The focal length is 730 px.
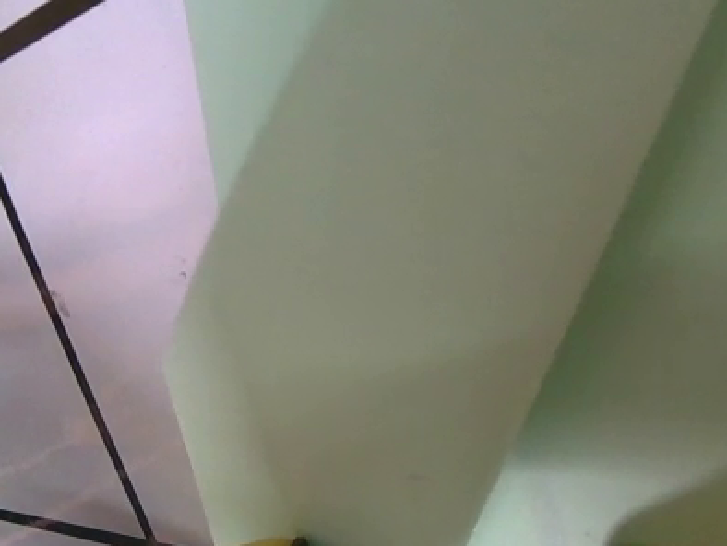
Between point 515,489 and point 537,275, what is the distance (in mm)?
30

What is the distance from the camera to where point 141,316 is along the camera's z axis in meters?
0.131

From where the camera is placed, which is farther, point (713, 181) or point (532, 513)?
point (532, 513)

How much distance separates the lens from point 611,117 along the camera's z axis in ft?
0.223

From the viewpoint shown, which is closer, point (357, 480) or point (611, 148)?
point (611, 148)

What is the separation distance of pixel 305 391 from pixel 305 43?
1.91 inches

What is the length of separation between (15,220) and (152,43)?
0.193ft

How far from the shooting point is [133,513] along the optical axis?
0.524 ft

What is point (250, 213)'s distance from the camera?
104 mm

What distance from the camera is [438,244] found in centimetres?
8.5

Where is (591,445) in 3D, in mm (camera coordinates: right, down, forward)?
(27, 20, 82)

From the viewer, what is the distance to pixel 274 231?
10.2 cm

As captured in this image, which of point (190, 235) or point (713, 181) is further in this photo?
point (190, 235)

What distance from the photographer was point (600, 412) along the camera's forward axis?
0.079 m

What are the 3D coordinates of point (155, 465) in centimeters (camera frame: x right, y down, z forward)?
(-4.0, 3.8, 14.6)

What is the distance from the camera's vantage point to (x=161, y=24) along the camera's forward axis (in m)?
0.103

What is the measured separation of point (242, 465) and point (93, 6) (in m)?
0.074

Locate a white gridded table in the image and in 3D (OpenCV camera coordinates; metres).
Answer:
[32,222], at (-0.061, -0.009, 0.143)
